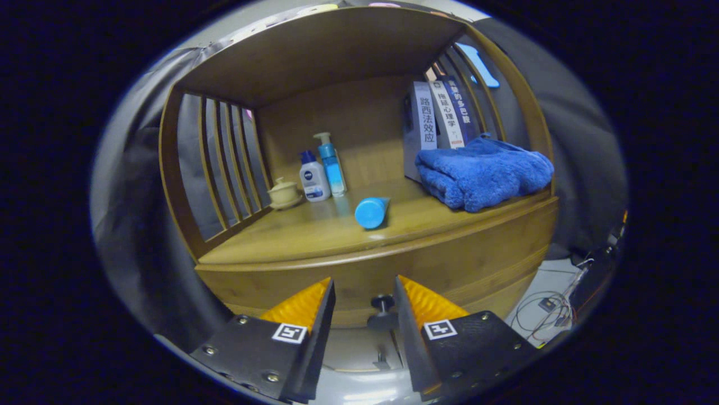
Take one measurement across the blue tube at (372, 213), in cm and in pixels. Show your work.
True span ~ 3.4 cm
Edge pixels: (354, 212), (387, 214)
Span in the image = sqrt((387 - 354)**2 + (214 - 212)**2) = 33 px
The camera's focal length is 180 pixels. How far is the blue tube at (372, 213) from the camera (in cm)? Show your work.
Distance from the camera = focal length * true span / span in the image = 180 * 3.4 / 33 = 18.5 cm
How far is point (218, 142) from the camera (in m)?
0.267
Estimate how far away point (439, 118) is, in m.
0.304
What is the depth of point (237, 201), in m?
0.325
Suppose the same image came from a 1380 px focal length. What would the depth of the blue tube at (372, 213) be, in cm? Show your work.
Distance from the camera = focal length * true span / span in the image = 1380 * 3.4 / 33 = 142.2 cm
